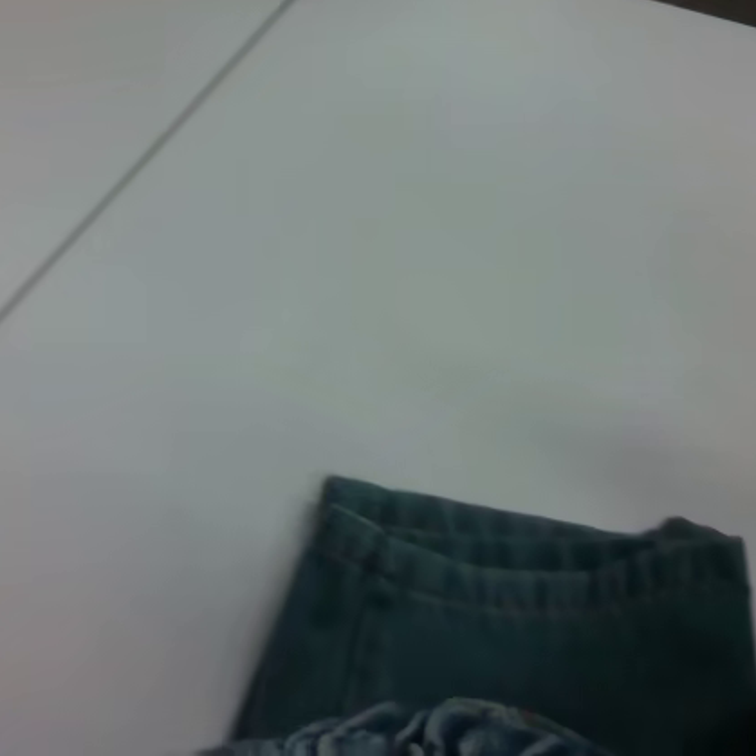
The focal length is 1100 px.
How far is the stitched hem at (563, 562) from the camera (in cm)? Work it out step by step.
Real span ≈ 16.9 cm
Opposite edges: (319, 551), (746, 571)
Span in pixels = √((746 - 319)² + (571 - 551)²) = 427 px
Distance = focal length × real span / span in pixels = 1100 × 16.9 / 427 = 43.5 cm
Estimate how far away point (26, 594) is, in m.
0.43
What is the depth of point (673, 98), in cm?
65.4
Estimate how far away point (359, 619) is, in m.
0.42
